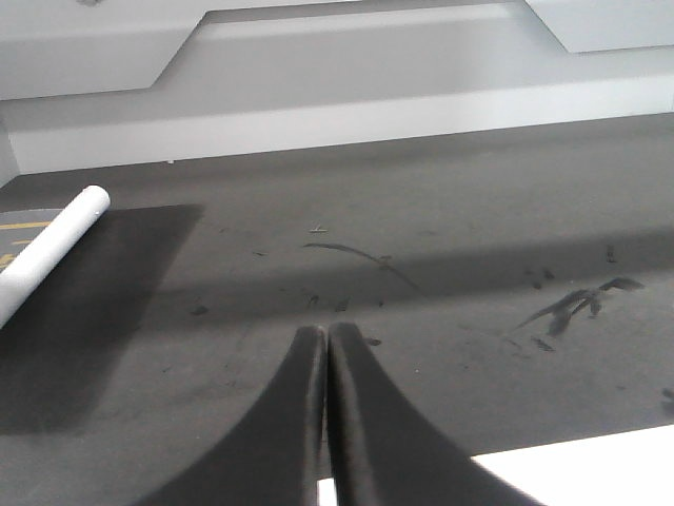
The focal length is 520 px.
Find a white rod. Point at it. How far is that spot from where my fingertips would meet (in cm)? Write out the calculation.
Where the fingertips would meet: pixel (327, 359), depth ~ 12.0 cm
White rod: pixel (22, 276), depth ~ 49.2 cm
Forward = object depth - fingertip depth = 49.2 - 12.0 = 37.2 cm
Right of the fingertips ~ -28.5 cm
Down from the fingertips ~ 1.5 cm
Total distance = sqrt(forward**2 + right**2 + down**2) = sqrt(37.2**2 + (-28.5)**2 + 1.5**2) = 46.9 cm
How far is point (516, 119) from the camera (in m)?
0.988
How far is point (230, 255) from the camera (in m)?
0.571
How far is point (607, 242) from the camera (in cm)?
53.8
